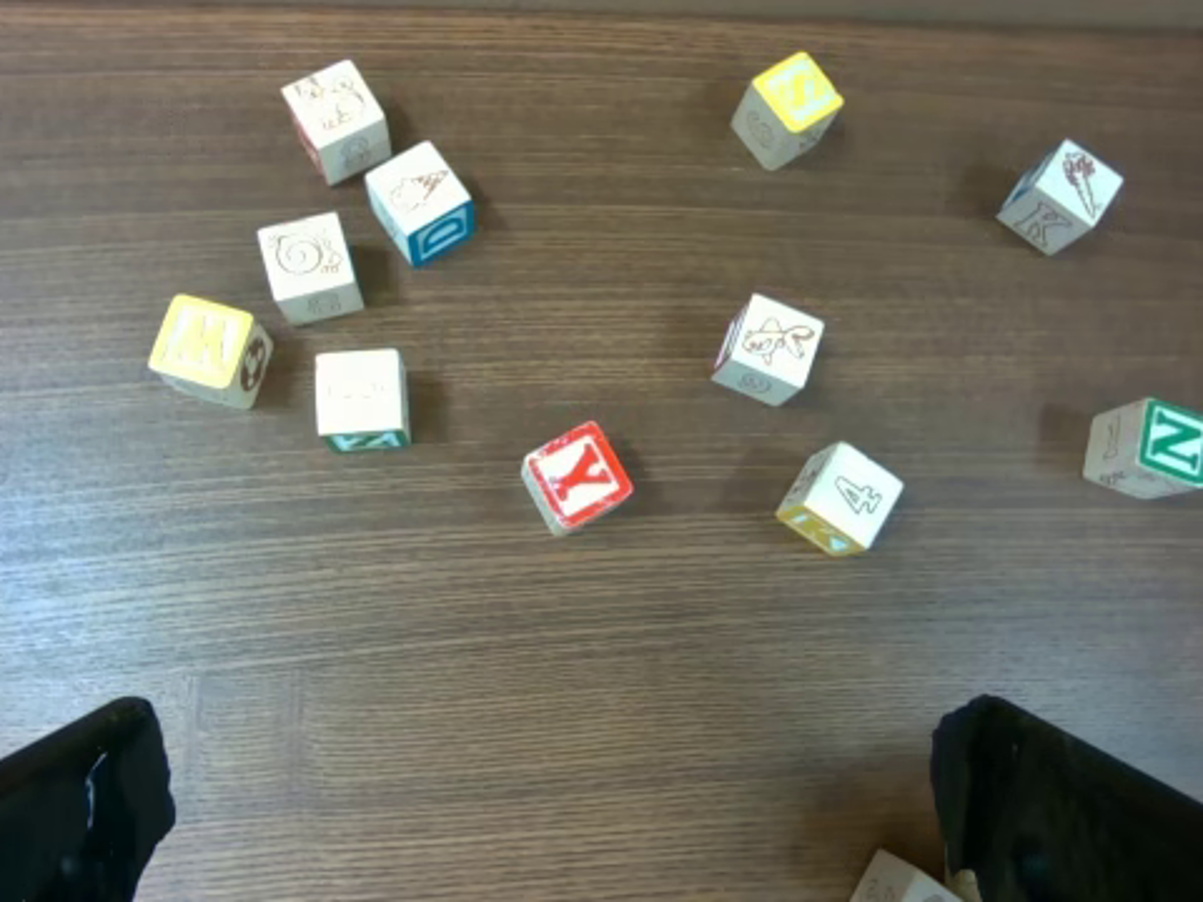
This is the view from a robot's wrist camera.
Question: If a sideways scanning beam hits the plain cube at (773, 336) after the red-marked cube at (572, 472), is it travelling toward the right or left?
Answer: Right.

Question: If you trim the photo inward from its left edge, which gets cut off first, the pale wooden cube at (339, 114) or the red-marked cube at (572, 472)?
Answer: The pale wooden cube.

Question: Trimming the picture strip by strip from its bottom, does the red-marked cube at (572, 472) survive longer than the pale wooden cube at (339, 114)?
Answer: No.

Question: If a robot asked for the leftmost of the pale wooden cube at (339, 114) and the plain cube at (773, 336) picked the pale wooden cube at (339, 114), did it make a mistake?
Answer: No.

